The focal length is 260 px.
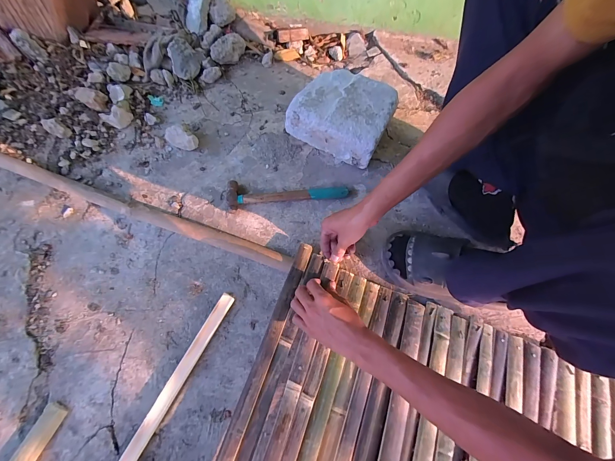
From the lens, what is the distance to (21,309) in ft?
1.742

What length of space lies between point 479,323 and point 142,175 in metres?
0.830

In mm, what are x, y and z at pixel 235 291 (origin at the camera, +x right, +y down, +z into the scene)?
(-149, 126, 544)

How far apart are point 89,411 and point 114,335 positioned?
129mm

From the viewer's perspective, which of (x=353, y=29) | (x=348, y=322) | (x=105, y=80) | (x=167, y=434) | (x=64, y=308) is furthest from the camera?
(x=353, y=29)

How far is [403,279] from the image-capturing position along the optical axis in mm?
540

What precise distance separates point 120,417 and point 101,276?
0.908 feet

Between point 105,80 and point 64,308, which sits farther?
point 105,80

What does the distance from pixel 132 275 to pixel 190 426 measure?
32.0 centimetres

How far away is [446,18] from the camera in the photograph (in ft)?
2.472

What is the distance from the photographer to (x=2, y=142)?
66.2cm

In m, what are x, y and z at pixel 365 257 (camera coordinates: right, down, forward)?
(0.129, 0.059, 0.582)

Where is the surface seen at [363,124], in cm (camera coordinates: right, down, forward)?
(12.4, -23.7, 58.5)

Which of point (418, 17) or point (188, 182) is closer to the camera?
point (188, 182)

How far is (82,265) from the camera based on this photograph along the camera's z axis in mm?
576

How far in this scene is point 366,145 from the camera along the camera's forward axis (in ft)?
1.899

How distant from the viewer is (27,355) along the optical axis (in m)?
0.504

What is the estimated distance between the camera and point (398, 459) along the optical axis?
41.8 centimetres

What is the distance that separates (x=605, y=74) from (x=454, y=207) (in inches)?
13.03

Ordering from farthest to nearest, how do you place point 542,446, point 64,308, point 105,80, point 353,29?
point 353,29 → point 105,80 → point 64,308 → point 542,446

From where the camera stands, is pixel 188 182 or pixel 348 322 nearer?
pixel 348 322

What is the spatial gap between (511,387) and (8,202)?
1.131m

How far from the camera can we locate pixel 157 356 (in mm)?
506
